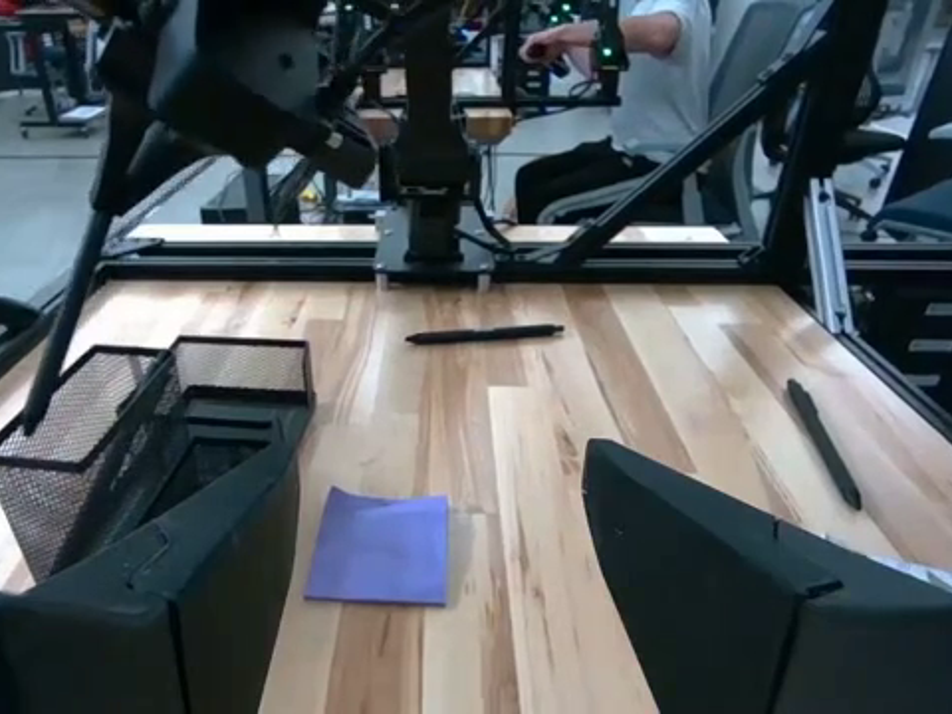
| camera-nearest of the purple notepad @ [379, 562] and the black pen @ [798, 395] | The purple notepad. |
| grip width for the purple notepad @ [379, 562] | 3.0 in. |
